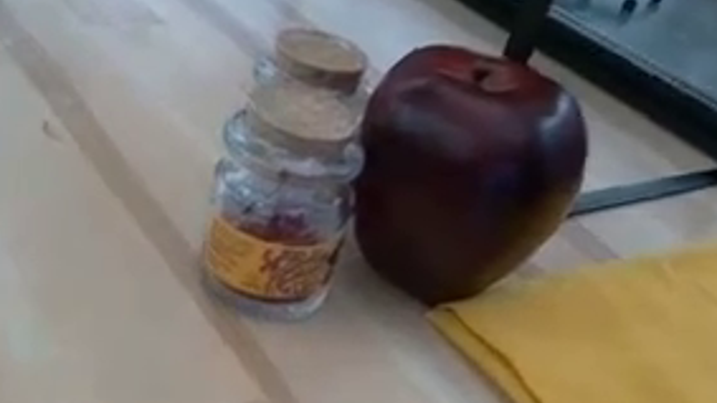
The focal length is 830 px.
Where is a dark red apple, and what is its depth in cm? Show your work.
Location: (475, 122)
Edges: (403, 288), (515, 63)
Size in pixels = √((515 − 403)² + (288 − 63)²) = 251 px
Actual size ≈ 7.4 cm
Depth = focal length × actual size ÷ size in pixels = 830 × 7.4 ÷ 251 = 24.5 cm
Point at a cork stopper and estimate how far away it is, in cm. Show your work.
Location: (323, 59)
Edges: (277, 45), (363, 74)
Size in pixels = √((363 − 277)² + (74 − 45)²) = 91 px
Actual size ≈ 2.8 cm
Depth = focal length × actual size ÷ size in pixels = 830 × 2.8 ÷ 91 = 25.5 cm
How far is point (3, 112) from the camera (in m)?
0.305
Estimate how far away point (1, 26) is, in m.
0.362
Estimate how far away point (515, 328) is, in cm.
25.9
